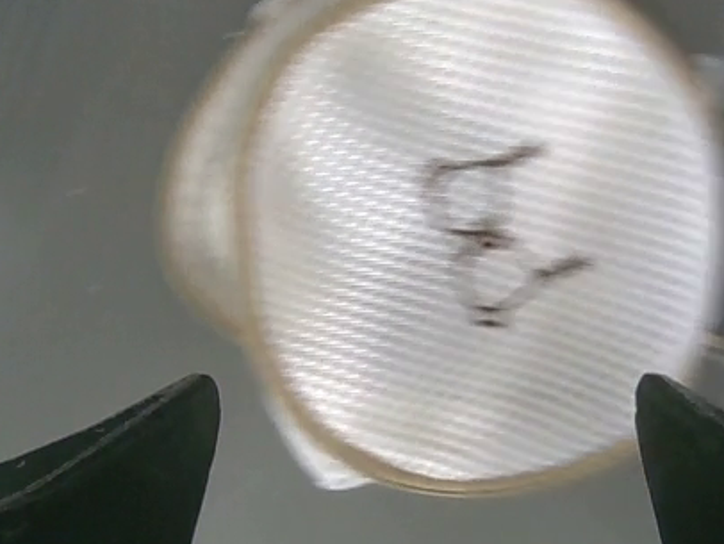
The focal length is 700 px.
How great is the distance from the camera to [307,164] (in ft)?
0.723

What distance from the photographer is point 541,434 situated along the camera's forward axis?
211 mm

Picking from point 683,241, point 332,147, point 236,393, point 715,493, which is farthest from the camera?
point 236,393

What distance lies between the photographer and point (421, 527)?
265mm

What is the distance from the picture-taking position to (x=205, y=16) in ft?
0.919

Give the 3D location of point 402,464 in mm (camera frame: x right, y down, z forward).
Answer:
(13, 61, 220)

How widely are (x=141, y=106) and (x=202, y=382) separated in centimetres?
18.0

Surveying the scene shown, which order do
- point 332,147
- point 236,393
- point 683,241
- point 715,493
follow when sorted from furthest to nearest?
point 236,393 → point 332,147 → point 683,241 → point 715,493

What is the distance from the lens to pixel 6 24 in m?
0.306

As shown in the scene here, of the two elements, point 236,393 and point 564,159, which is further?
point 236,393

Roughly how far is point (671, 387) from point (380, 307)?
0.348 ft

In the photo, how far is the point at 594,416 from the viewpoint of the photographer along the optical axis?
0.207 metres

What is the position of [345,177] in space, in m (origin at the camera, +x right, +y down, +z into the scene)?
(-0.005, -0.029, 0.219)

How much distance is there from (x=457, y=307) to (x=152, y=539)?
118mm

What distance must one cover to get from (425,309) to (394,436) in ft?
0.135

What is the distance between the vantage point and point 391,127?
21.5 centimetres

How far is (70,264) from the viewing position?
0.996ft

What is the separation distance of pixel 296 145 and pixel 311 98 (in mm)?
15

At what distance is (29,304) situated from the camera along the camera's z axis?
31.0cm

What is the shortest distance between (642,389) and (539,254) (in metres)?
0.072

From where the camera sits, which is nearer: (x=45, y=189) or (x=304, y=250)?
(x=304, y=250)

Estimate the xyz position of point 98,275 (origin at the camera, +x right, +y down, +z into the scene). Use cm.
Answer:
(-10.7, 0.2, 30.0)

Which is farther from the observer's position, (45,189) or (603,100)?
(45,189)
